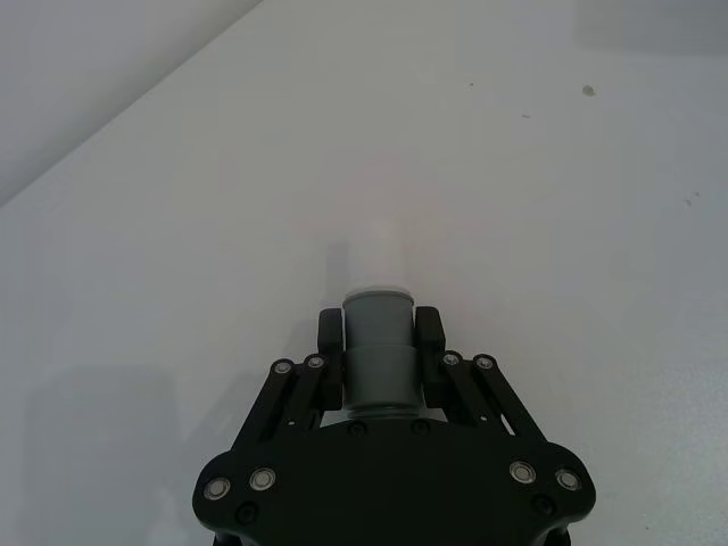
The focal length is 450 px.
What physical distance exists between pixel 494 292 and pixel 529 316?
0.02 metres

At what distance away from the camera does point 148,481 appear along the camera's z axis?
0.565 ft

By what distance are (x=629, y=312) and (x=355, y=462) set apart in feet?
0.44

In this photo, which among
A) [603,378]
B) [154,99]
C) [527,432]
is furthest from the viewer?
[154,99]

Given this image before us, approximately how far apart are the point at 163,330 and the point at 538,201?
0.17 m

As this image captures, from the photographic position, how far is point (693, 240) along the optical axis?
0.18 meters

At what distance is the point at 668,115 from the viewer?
206 mm

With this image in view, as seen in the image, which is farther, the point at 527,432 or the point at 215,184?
the point at 215,184

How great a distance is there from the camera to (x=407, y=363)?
148 mm

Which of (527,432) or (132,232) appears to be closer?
(527,432)

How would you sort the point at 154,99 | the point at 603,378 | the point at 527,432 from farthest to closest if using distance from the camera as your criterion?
the point at 154,99 → the point at 603,378 → the point at 527,432

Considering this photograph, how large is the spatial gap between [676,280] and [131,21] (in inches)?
12.08

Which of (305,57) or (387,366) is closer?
(387,366)

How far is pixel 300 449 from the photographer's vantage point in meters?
0.10

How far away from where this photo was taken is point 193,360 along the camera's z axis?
0.613 feet

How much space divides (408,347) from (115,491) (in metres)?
0.13

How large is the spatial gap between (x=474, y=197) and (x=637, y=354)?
3.54 inches

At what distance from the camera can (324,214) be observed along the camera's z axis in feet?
0.68

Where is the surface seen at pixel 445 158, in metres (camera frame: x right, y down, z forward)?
(0.038, -0.054, 0.209)

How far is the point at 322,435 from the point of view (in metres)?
0.11

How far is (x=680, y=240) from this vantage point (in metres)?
0.18

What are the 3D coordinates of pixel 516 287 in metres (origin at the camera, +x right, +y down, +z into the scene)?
(0.062, 0.005, 0.181)

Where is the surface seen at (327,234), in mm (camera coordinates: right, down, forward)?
(-16, -18, 203)
